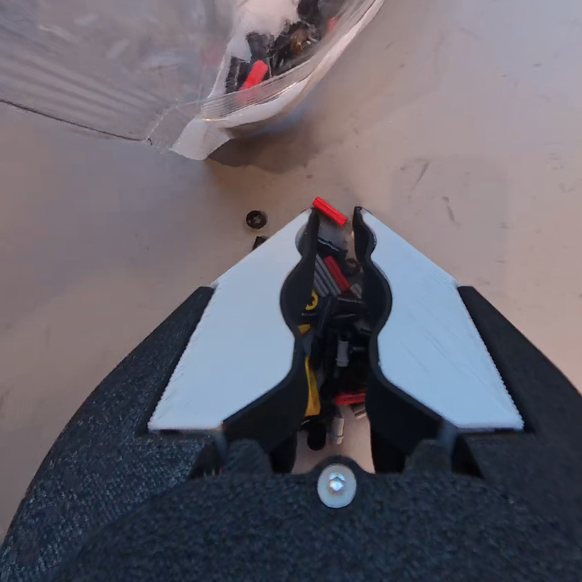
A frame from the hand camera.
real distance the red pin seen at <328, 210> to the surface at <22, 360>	144 mm
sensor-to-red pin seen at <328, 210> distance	147 mm
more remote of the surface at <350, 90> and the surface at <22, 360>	the surface at <22, 360>
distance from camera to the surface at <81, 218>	169 mm
